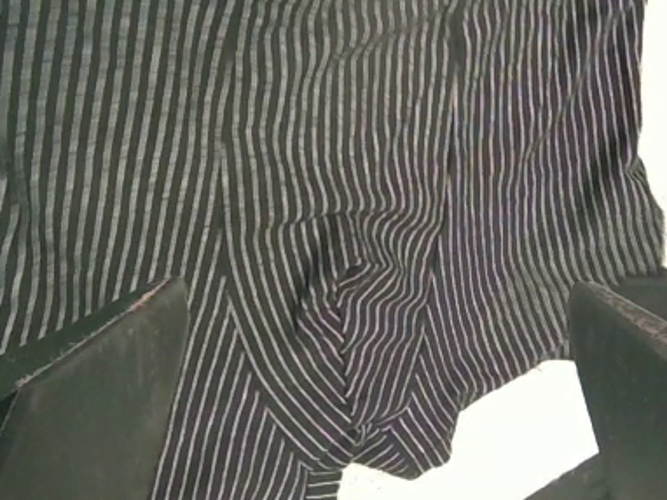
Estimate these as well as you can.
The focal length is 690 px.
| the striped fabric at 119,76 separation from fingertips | 11.6 cm. |
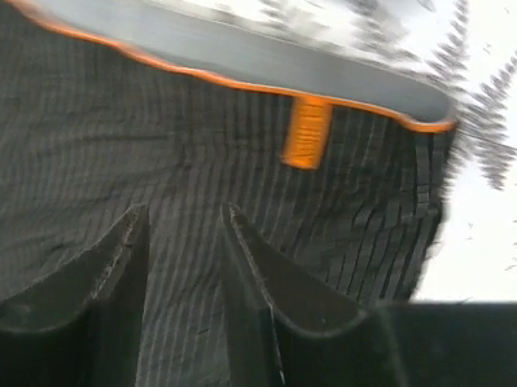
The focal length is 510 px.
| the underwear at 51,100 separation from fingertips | 12.9 cm. |
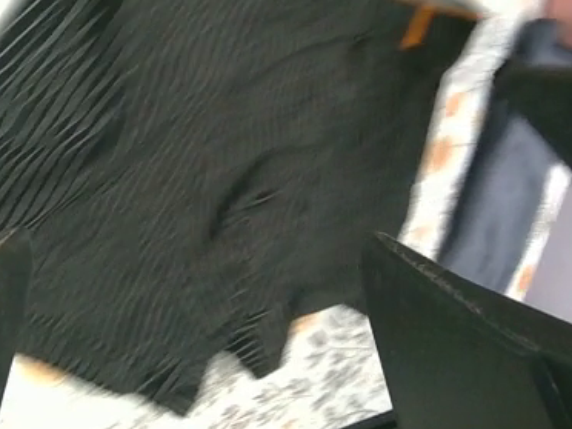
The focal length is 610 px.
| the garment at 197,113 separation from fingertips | 14.1 cm. |
